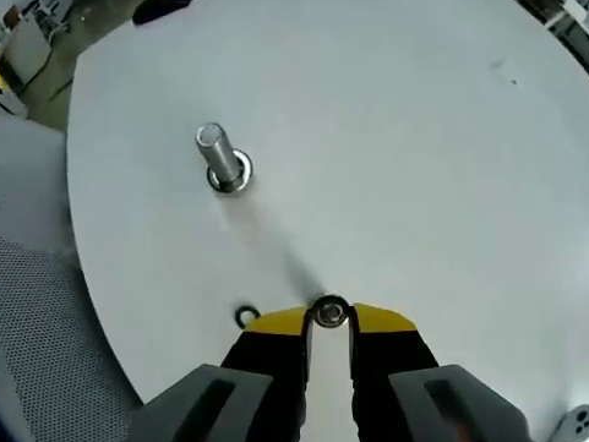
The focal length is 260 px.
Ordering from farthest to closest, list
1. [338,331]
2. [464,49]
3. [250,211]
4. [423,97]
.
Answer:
[464,49]
[423,97]
[250,211]
[338,331]

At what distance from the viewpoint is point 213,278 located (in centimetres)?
18.5

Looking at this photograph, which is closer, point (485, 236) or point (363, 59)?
point (485, 236)

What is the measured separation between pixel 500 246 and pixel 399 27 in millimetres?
311

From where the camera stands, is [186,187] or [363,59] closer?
[186,187]

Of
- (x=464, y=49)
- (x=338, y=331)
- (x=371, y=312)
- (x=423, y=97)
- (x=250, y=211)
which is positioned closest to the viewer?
(x=371, y=312)

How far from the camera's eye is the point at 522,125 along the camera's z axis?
0.221 meters

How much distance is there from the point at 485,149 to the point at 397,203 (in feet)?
0.428

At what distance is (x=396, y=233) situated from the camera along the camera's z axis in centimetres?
19.1

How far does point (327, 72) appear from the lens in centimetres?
23.5

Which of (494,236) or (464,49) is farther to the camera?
(464,49)

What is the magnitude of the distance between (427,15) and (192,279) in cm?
48.6

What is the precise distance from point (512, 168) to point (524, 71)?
0.840 ft

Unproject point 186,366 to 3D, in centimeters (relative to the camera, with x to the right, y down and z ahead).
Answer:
(-8.5, 11.5, 16.7)

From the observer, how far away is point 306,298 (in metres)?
0.180

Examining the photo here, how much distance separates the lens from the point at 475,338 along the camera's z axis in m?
0.164

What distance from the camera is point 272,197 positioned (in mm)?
200

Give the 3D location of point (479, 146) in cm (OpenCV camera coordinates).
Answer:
(19.1, -7.4, 21.1)

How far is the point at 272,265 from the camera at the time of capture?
7.36 inches

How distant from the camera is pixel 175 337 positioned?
0.173 m

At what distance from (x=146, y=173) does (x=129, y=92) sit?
0.130 meters

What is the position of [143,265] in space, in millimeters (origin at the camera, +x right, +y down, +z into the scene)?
(-125, 39, 187)

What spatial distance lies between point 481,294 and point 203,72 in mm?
353
